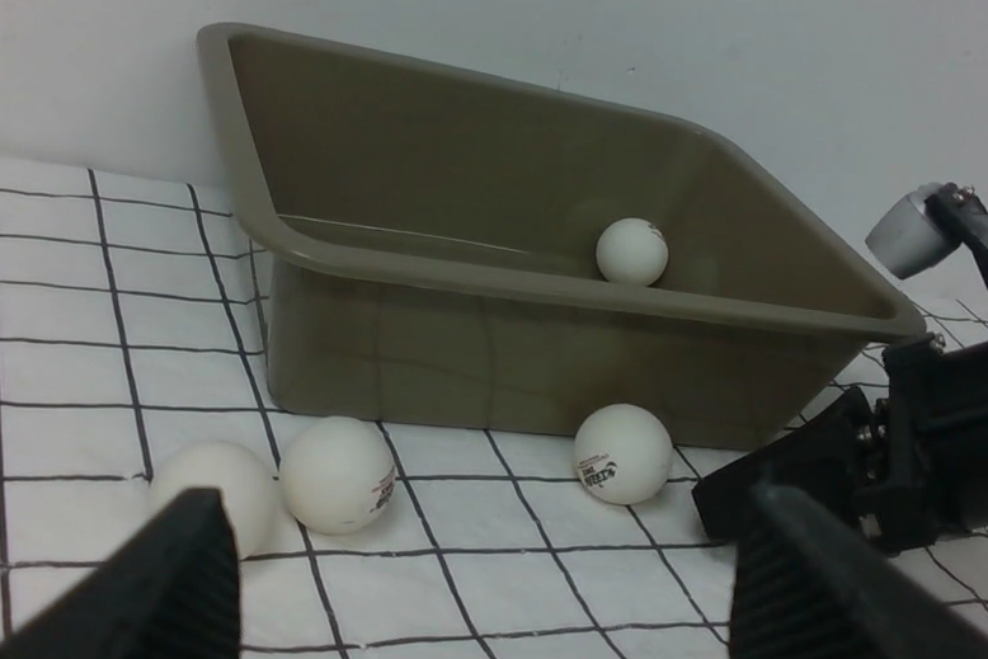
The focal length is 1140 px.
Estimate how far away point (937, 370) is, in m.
0.384
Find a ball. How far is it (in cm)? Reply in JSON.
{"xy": [621, 441], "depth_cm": 44.9}
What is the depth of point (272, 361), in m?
0.427
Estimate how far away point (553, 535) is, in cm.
43.1
